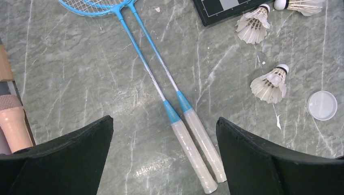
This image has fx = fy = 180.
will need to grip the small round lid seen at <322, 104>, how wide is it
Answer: Approx. 2.8 in.
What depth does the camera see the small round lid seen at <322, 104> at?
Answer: Approx. 15.4 in.
